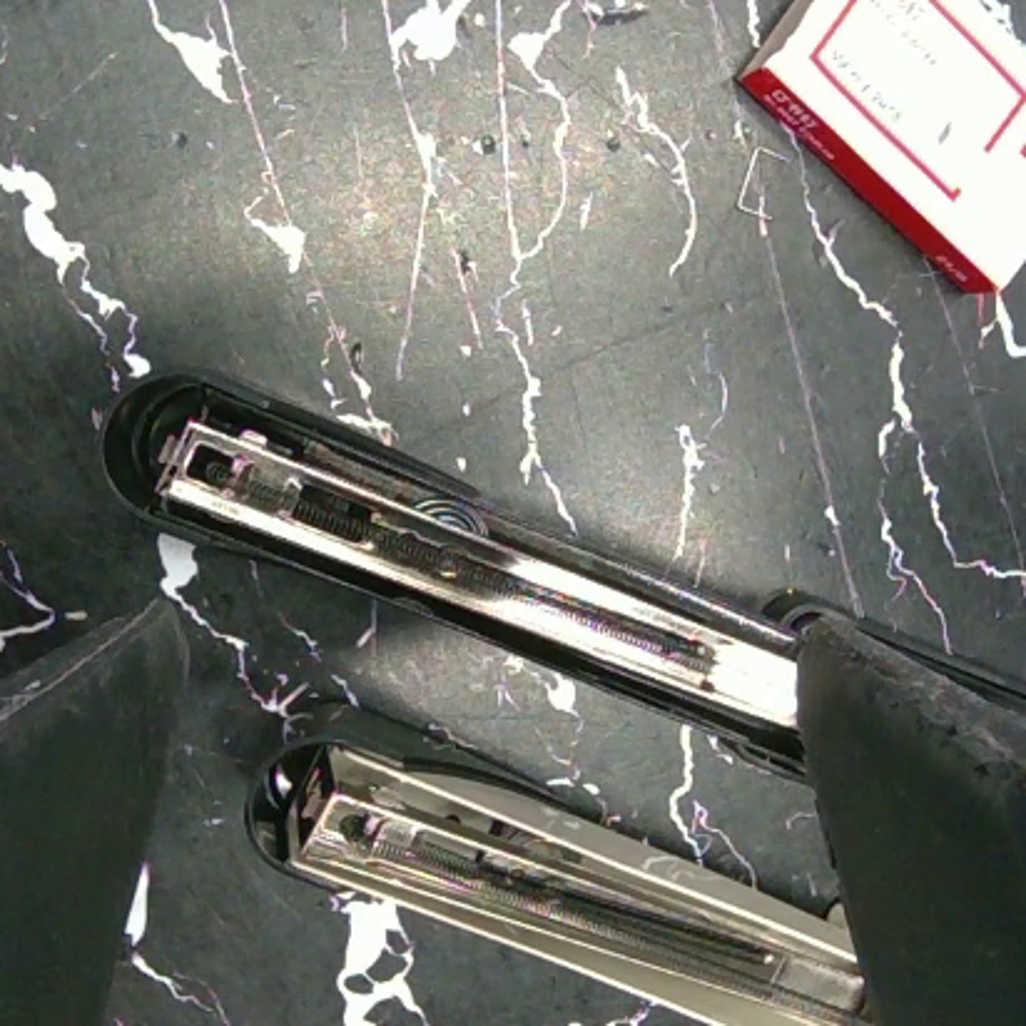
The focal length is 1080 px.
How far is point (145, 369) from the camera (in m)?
0.195
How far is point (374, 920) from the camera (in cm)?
22.2
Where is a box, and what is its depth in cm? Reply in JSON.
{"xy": [902, 83], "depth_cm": 20.6}
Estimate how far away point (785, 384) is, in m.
0.223
